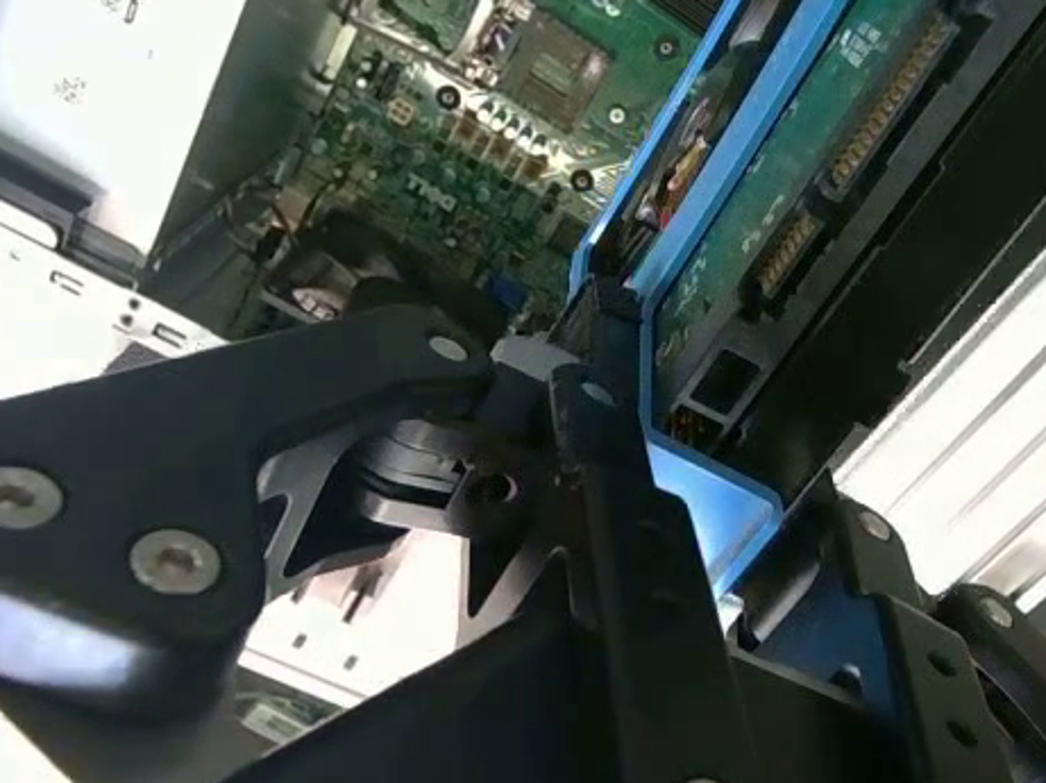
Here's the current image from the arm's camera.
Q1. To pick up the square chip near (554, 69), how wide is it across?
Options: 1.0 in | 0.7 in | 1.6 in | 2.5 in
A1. 1.6 in

